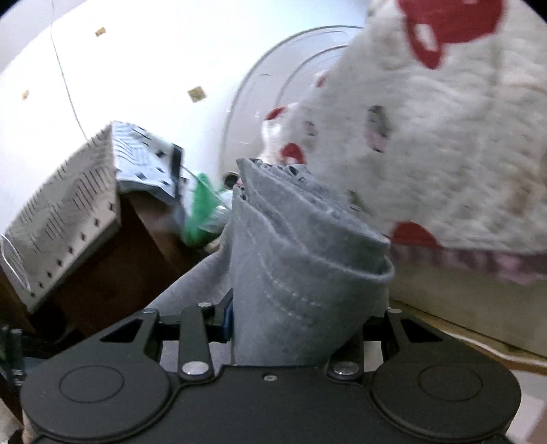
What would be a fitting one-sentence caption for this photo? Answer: A black gripper holds up a bunched piece of grey fabric in a room with a patterned cloth in the background.
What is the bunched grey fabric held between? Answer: The two black gripper fingers
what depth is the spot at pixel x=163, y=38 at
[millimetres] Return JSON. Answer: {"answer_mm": 1052}
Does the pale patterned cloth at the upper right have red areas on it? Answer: Yes, it has red patches.
